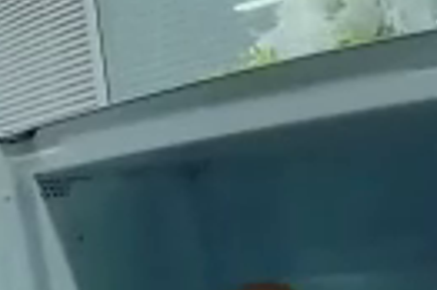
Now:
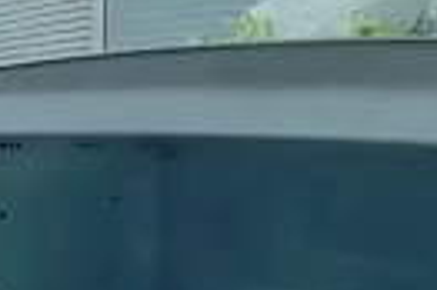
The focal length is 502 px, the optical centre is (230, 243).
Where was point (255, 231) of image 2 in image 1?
[282, 223]
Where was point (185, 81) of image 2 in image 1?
[227, 97]
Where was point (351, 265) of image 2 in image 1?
[369, 234]
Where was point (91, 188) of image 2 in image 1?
[143, 208]
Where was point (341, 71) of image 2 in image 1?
[332, 70]
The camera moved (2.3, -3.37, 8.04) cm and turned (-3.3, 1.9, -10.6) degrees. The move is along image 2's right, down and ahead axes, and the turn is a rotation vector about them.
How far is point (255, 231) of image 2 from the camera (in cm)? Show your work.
Same point in image 1: (282, 223)
Lens distortion: small
With the camera's turn undone = (282, 223) rotated by (3.3, -1.9, 10.6) degrees = (271, 203)
Shift in y = 203 - 231 = -28 px
Pixels from centre = 203 - 243 = -40 px
Depth = (focal length · move down - pixels from centre · move ahead) / shift = (502 · (-3.37) - (-40) · 8.04) / (-28) = (-1691.74 - (-321.6)) / (-28) = -1370.14 / (-28) = 48.9 cm
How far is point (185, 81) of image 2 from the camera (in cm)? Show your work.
Same point in image 1: (227, 97)
Lens distortion: too large to triangulate
Depth by eye ≈ 18.3 cm
